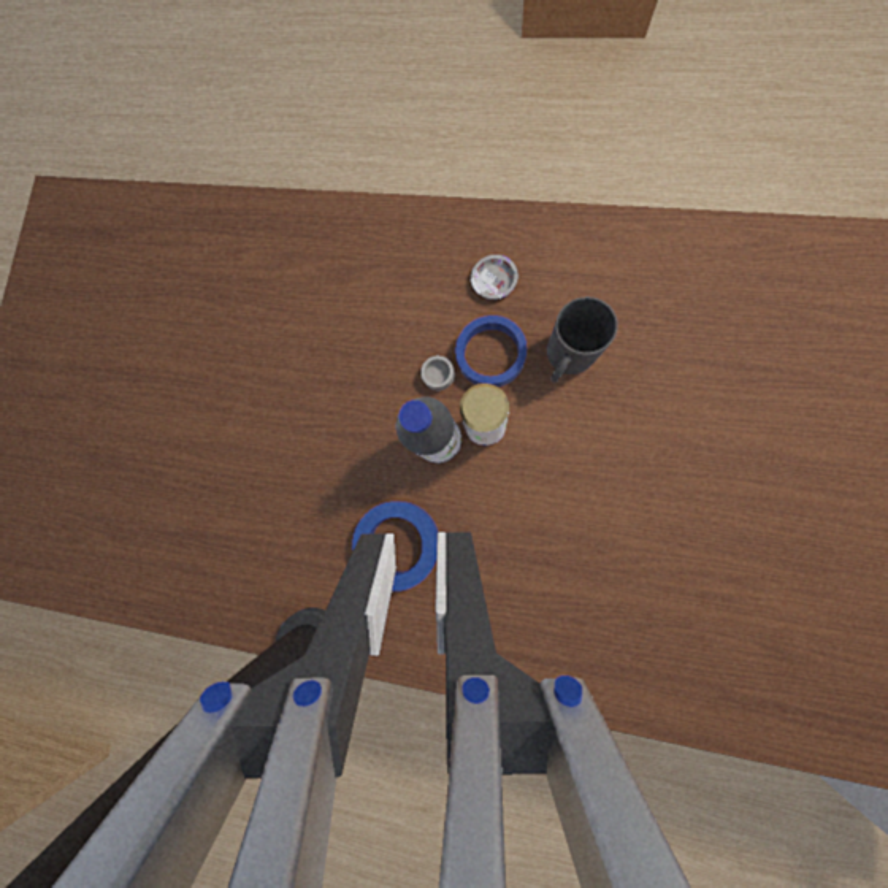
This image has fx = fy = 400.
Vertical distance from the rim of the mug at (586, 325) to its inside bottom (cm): 8.0
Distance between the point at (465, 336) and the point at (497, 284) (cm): 9.8
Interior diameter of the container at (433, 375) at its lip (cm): 3.7
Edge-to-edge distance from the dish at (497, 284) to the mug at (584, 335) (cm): 8.5
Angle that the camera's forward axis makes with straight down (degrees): 9
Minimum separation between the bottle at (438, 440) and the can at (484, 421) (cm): 1.0
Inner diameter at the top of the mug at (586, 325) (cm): 6.7
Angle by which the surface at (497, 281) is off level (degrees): 1
